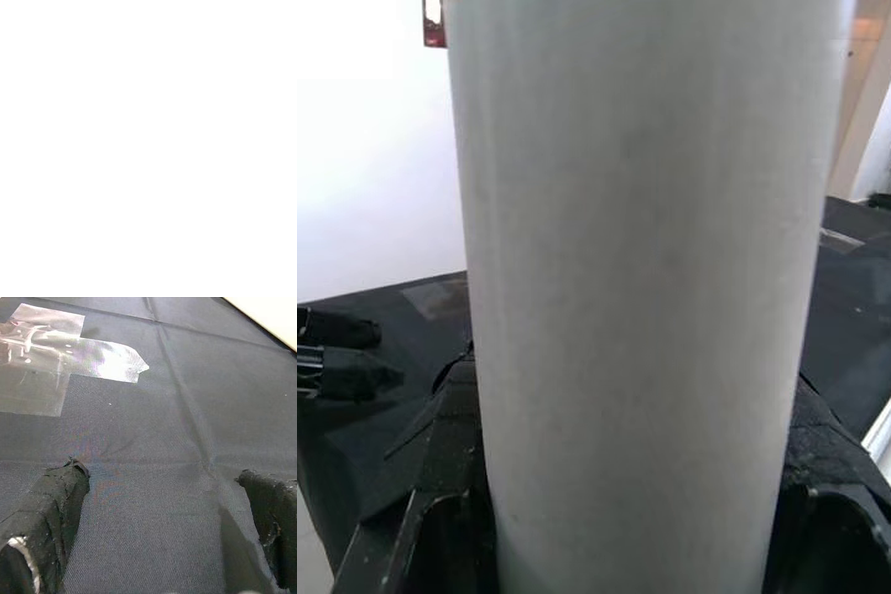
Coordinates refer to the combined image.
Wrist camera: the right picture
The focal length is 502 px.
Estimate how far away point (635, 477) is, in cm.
5.2
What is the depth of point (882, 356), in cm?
39.2
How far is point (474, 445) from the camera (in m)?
0.064
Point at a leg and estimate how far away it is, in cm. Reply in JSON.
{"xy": [636, 285], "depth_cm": 4.9}
